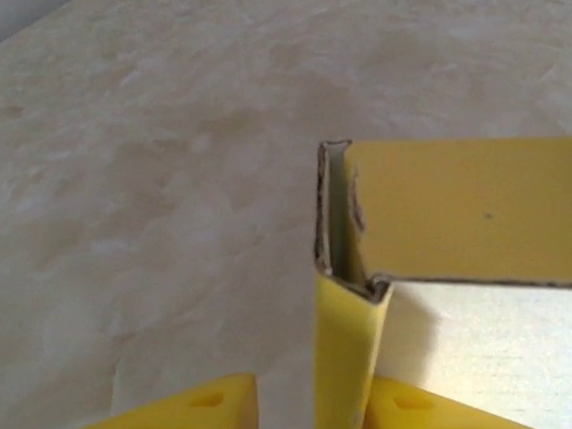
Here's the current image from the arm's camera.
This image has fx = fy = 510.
From the lens, the point at (x=282, y=257) is about 219 mm away.
With the point at (x=62, y=320) set to zero depth, the point at (x=558, y=5) sits at 164 mm.
The point at (x=350, y=48) appears at a camera distance of 345 mm.
